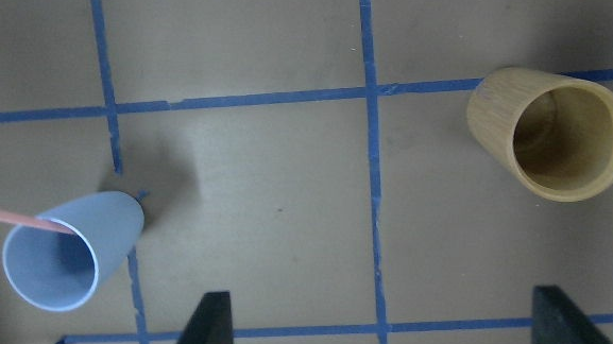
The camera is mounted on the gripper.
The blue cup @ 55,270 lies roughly 37.8 centimetres from the fingertips.
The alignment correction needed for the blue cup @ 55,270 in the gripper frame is 26.1 centimetres to the left and 9.5 centimetres down.
